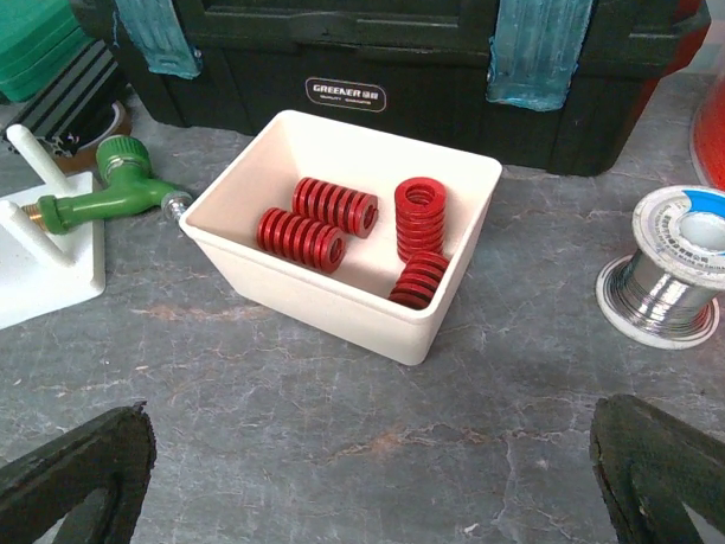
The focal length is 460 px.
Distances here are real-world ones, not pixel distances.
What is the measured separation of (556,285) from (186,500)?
23.8 cm

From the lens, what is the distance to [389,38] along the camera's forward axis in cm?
27.2

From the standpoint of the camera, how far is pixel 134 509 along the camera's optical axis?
0.292ft

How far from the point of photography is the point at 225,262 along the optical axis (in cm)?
25.3

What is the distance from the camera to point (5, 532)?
60 mm

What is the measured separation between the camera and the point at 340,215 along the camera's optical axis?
293 millimetres

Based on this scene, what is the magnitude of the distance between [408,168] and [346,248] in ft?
0.220

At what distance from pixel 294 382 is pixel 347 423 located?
3.9 centimetres

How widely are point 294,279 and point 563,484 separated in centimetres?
16.1

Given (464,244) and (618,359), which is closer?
(464,244)

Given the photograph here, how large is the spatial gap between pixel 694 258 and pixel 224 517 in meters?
0.254

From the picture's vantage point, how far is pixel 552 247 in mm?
300

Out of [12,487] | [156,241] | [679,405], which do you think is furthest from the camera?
[156,241]

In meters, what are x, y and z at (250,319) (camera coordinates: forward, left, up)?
(0.287, 0.070, -0.030)

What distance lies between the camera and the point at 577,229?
0.307 metres

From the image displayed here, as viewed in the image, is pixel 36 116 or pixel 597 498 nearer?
pixel 597 498

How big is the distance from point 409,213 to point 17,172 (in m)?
0.358

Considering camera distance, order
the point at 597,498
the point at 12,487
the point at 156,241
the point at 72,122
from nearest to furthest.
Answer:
the point at 12,487, the point at 597,498, the point at 156,241, the point at 72,122

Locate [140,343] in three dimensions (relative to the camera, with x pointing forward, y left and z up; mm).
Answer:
(283, 138, -44)

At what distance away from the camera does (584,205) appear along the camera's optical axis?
12.52 inches

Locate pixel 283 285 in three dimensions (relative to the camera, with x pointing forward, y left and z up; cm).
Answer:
(24.0, 4.1, -0.7)

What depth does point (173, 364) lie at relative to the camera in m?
0.273
